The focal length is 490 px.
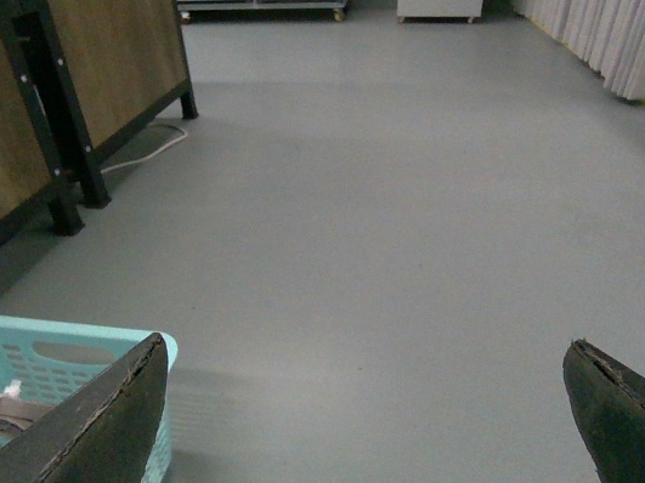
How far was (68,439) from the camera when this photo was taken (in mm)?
69

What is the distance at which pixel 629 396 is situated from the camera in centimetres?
8.0

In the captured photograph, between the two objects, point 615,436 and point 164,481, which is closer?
point 615,436

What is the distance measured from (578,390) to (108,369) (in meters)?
0.089

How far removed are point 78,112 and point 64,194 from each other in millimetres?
193

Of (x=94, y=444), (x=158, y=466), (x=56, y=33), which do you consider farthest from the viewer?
(x=56, y=33)

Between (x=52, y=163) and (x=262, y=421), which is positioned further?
(x=52, y=163)

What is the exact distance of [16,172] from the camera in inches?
37.96

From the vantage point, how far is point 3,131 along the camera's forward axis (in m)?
0.923

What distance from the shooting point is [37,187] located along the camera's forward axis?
102.7 cm

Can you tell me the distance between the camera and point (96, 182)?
1.207m

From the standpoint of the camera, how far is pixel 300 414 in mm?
720

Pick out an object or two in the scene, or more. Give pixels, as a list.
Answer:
- white cable (158,152)
- curtain (617,10)

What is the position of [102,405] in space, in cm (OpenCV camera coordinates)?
(-3.5, 2.6, 7.6)

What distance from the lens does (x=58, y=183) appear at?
1097mm

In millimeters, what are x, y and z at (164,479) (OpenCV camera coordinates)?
(-208, 315, 632)

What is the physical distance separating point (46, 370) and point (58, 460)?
62.8 centimetres
